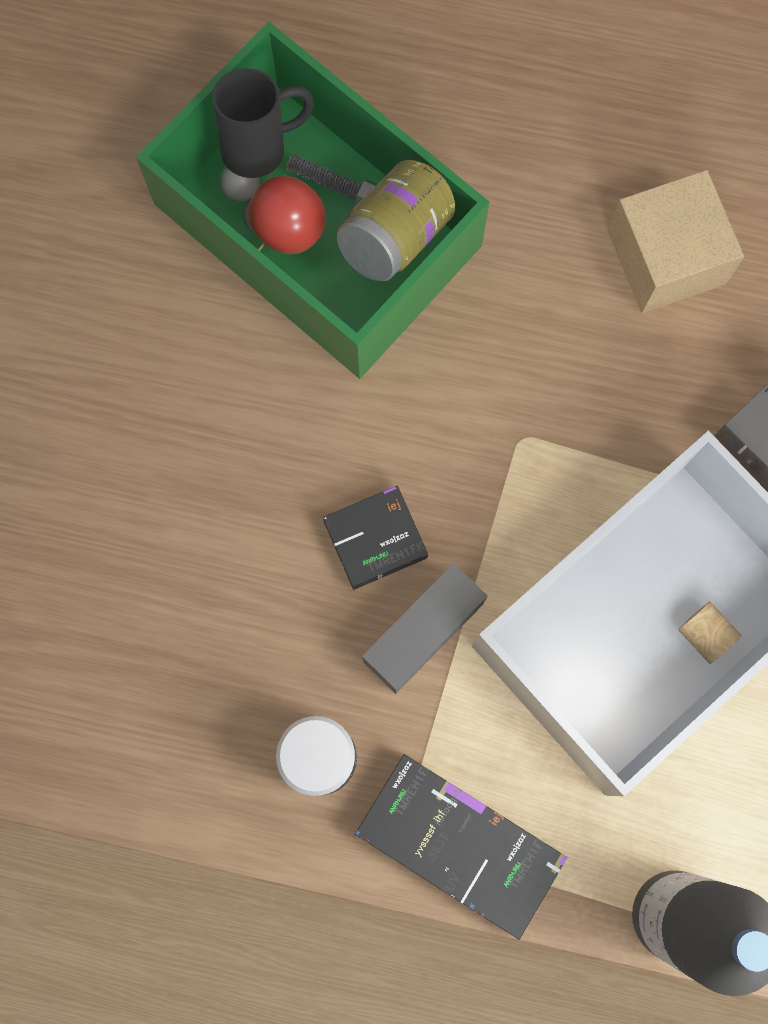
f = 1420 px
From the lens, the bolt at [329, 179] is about 1.54 metres away.
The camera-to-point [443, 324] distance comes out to 1.53 metres.
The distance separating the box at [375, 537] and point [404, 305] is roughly 0.24 metres.
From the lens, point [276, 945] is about 2.27 metres away.
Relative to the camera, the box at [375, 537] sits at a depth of 1.46 metres.
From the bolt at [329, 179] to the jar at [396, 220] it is 0.18 metres.
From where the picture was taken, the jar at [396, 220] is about 1.39 metres away.
